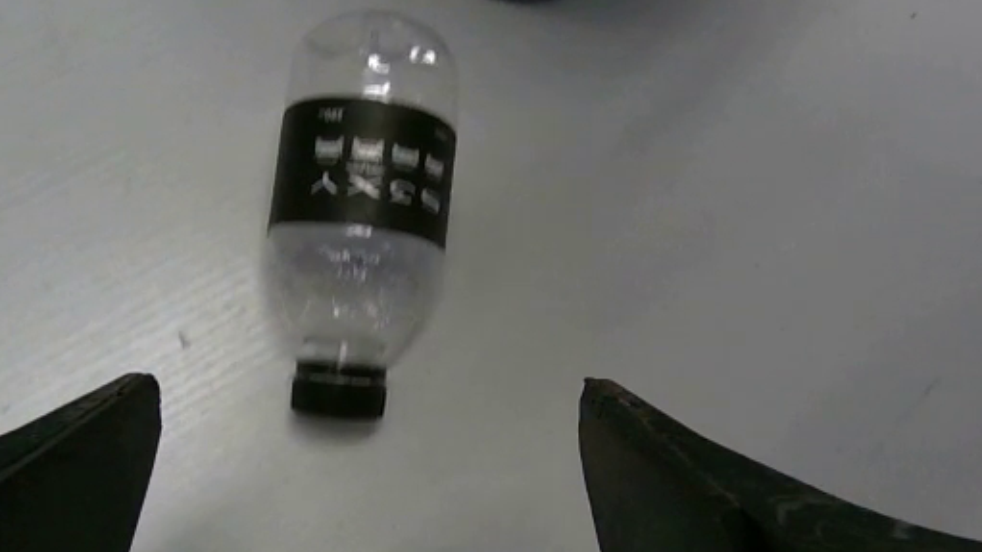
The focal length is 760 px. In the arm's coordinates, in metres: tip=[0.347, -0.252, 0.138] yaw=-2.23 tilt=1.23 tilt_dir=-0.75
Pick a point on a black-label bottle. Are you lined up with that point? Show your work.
Black-label bottle: pixel (362, 224)
Spot straight below the gripper: (292, 468)
Gap right in the picture ≈ 0.012 m
Gap up in the picture ≈ 0.068 m
Picture right, in the arm's axes = (cos(yaw), sin(yaw)) = (cos(-2.23), sin(-2.23)) = (-0.612, -0.790)
Picture up, in the arm's axes = (-sin(yaw), cos(yaw)) = (0.790, -0.612)
Move = gap right × picture right + gap up × picture up = 0.012 × (-0.612, -0.790) + 0.068 × (0.790, -0.612) = (0.046, -0.051) m
Target = tip + move = (0.347, -0.252) + (0.046, -0.051) = (0.393, -0.303) m
Distance to move = √(0.046² + (-0.051)²) = 0.069 m
Lined up (within 0.02 m)? 0.069 ≥ 0.02, so no
